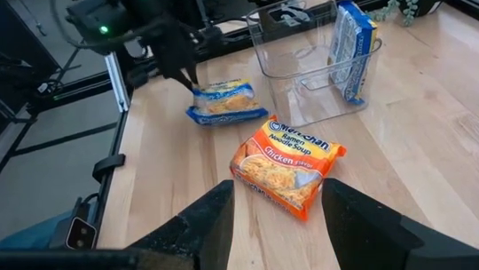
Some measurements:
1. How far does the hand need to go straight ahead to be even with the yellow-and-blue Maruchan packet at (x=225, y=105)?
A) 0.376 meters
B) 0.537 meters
A
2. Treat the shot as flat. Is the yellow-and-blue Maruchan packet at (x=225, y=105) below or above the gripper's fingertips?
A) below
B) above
B
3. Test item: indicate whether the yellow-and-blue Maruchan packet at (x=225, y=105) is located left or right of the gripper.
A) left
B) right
A
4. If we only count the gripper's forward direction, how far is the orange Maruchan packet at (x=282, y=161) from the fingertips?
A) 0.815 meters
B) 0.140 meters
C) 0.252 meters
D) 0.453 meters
C
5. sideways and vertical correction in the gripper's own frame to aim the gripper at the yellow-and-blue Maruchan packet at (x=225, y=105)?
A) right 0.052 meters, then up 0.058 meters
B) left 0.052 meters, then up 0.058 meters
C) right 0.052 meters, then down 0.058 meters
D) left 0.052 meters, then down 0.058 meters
D
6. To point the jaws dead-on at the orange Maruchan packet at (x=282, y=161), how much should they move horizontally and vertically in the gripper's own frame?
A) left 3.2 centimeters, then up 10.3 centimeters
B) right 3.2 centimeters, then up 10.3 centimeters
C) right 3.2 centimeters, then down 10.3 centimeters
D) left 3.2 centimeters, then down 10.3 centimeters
C
